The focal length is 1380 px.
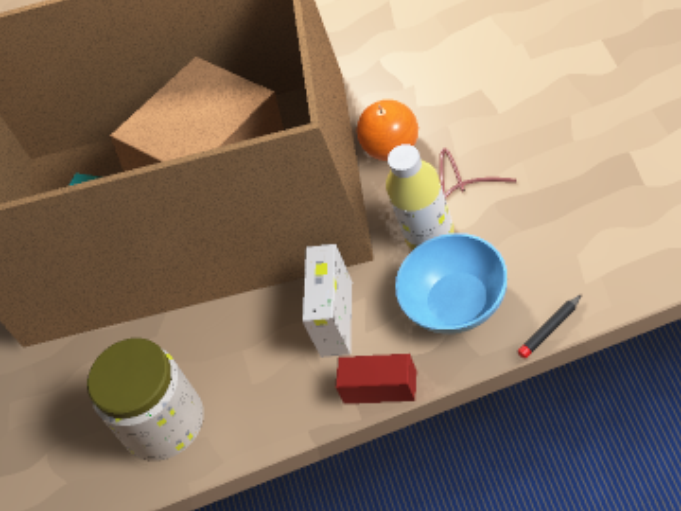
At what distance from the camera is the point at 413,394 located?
130.3cm

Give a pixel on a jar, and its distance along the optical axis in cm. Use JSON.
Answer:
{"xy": [144, 400], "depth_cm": 126.3}

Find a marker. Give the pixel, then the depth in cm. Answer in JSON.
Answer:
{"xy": [547, 328], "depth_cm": 130.6}

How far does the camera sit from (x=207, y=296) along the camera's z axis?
1426 millimetres

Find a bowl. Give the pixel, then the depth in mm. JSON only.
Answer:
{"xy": [451, 282], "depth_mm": 1369}

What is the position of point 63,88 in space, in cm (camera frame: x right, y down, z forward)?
(-30.3, -18.3, 151.5)

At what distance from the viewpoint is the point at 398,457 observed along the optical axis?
86.45 inches

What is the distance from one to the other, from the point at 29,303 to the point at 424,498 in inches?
36.55

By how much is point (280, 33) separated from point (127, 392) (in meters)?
0.442

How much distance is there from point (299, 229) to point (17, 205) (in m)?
0.269

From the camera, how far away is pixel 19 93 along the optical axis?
1.514 meters

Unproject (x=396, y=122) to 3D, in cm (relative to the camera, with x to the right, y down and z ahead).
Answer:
(5.8, -13.8, 143.2)

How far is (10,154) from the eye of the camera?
5.051 feet

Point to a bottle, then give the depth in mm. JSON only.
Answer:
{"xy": [417, 197], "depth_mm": 1323}

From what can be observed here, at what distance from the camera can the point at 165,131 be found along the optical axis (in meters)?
1.393

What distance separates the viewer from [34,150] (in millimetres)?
1592

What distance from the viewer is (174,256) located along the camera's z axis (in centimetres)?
136.3
